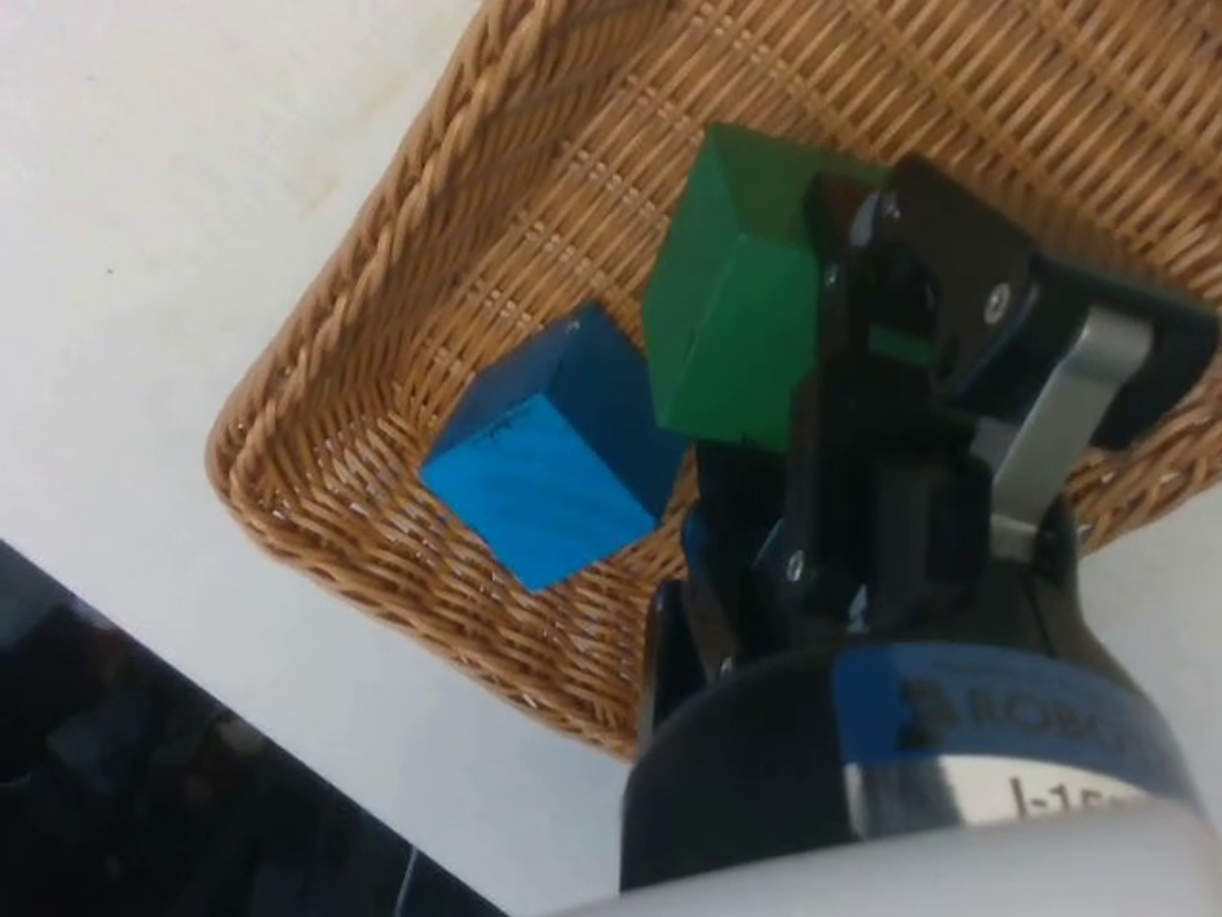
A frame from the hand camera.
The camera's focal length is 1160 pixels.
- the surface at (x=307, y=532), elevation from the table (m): 0.059
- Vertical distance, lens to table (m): 0.296
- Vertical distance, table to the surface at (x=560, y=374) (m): 0.056
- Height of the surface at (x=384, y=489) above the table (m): 0.035
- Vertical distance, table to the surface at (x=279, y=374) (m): 0.063
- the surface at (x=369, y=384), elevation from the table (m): 0.025
